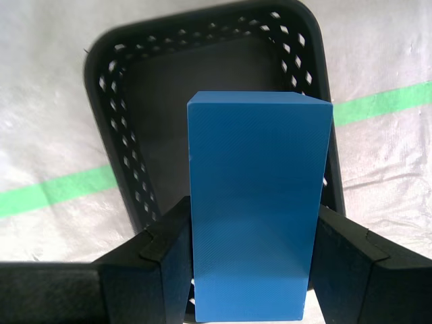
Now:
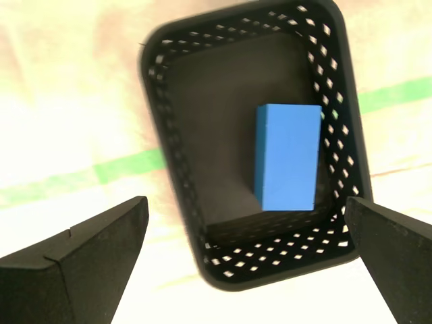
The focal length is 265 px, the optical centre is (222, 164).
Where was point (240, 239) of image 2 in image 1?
hidden
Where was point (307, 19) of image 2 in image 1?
[281, 26]
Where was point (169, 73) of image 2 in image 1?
[125, 80]
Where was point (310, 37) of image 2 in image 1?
[284, 45]
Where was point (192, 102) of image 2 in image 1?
[153, 112]
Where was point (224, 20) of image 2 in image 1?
[188, 24]
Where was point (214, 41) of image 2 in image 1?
[177, 46]
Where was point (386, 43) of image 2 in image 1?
[361, 53]
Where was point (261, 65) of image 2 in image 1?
[231, 72]
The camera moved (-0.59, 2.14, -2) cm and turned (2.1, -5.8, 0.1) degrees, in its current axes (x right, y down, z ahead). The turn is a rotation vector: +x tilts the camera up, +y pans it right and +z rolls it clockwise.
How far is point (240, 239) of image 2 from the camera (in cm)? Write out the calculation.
Match in image 1: hidden, so can't triangulate
Depth ≈ 25.3 cm
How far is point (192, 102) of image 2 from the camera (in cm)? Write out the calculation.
Match in image 1: (153, 112)
Lens distortion: small
Without the rotation = (153, 112) rotated by (-2.1, 5.8, -0.1) degrees = (181, 123)
Shift in y = 123 - 102 = 21 px
Pixels from centre = 123 - 164 = -41 px
Depth = (focal length * move down - pixels from centre * move ahead) / shift = (265 * 2.14 - (-41) * (-2)) / 21 = (567.1 - 82) / 21 = 485.1 / 21 = 23.1 cm
